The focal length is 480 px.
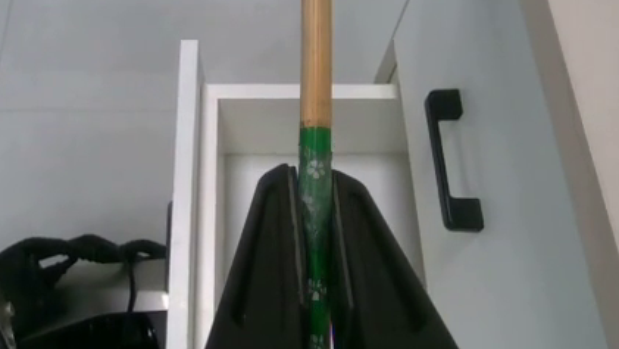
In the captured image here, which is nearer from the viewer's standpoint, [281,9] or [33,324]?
[33,324]

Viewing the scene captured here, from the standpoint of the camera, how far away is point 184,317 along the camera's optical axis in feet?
1.226

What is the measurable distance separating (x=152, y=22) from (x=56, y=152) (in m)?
0.351

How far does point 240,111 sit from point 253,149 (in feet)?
0.265

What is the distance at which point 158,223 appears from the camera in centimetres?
86.2

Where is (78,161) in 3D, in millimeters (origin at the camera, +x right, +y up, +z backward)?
(-454, 27, -906)

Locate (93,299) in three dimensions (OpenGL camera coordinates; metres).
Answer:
(-0.312, -0.180, -0.657)

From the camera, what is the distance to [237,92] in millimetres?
498

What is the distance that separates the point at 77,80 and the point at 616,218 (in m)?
1.034

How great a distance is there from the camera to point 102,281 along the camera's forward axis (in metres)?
0.668

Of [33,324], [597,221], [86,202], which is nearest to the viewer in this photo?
[597,221]

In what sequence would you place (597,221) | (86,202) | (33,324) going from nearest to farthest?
1. (597,221)
2. (33,324)
3. (86,202)

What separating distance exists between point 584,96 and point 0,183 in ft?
3.292

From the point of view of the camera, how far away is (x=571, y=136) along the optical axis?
0.163 meters

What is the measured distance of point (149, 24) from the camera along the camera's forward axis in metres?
1.034

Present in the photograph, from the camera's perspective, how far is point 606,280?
14.6cm

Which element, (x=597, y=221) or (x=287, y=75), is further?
(x=287, y=75)

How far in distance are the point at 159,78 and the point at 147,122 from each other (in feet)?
0.347

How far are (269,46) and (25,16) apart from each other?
56.1cm

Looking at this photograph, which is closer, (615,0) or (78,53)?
(615,0)

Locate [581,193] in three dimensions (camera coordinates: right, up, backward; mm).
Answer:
(87, -6, -158)

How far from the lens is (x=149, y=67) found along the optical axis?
99.3 cm

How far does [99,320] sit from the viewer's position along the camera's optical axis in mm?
644
